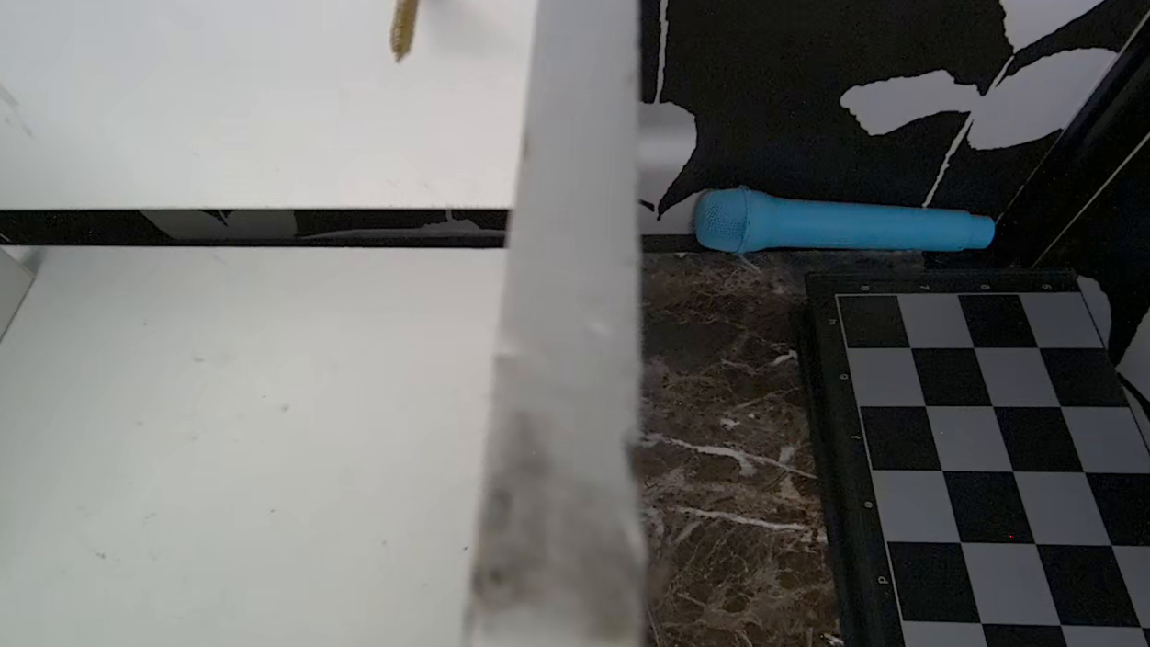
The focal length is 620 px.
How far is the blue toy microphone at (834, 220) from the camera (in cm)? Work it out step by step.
True size ≈ 23.1 cm
Edge pixels: (694, 220), (992, 220)
Size in the image = 992 − 694 = 298 px
Depth = focal length × true size / size in the image = 620 × 23.1 / 298 = 48.1 cm
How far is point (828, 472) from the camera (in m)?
0.388
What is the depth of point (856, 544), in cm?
34.7
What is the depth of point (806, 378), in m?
0.435
